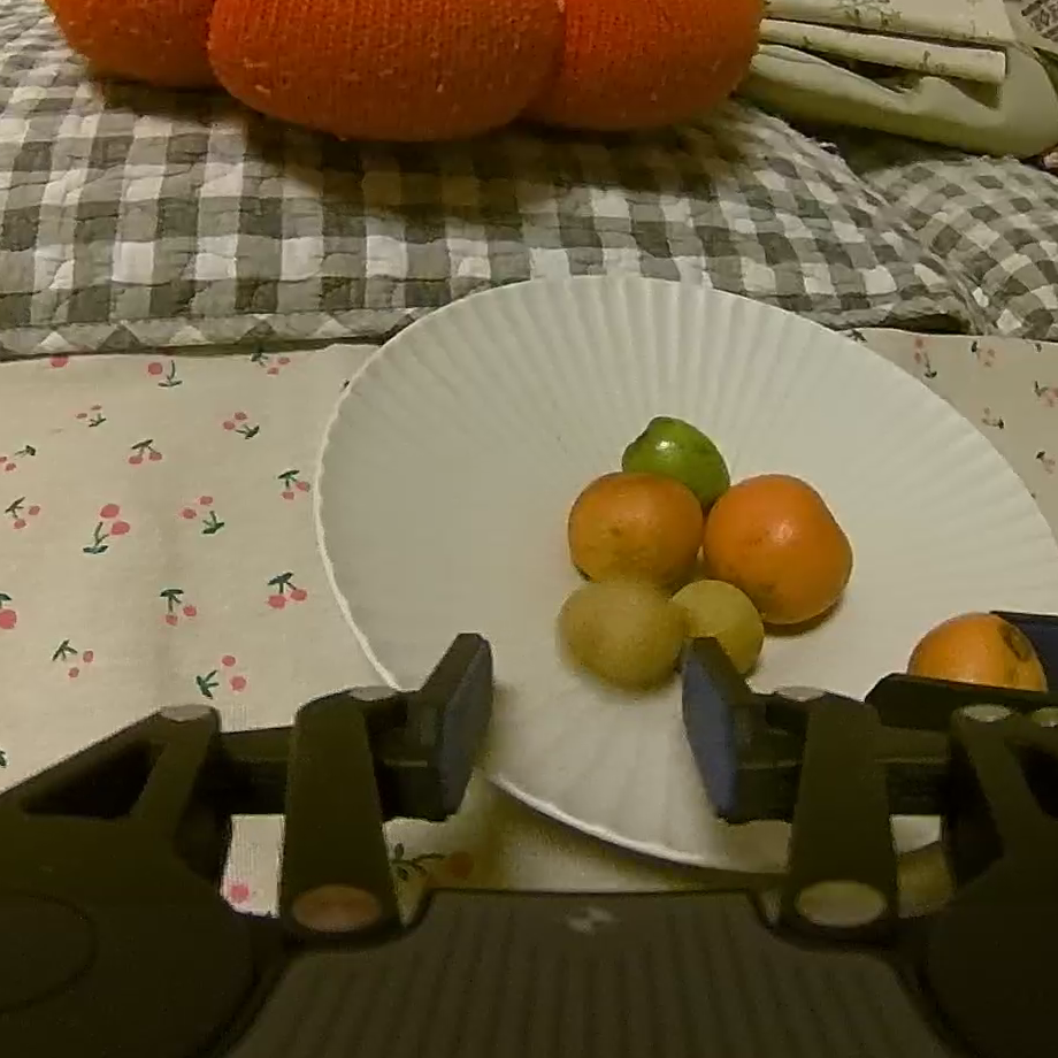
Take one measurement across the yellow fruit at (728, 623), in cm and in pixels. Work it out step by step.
Physical size ≈ 2.6 cm
Edge pixels: (682, 588), (761, 647)
Size in the image = √((761 − 682)² + (647 − 588)²) = 99 px
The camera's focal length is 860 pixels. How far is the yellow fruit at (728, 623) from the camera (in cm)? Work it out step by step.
Distance from the camera = focal length × physical size / size in the image = 860 × 2.6 / 99 = 22.6 cm
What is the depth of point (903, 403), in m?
0.286
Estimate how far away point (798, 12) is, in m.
0.495
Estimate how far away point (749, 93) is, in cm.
51.5
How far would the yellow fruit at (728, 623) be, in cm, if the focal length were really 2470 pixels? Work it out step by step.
Distance from the camera = focal length × physical size / size in the image = 2470 × 2.6 / 99 = 64.9 cm
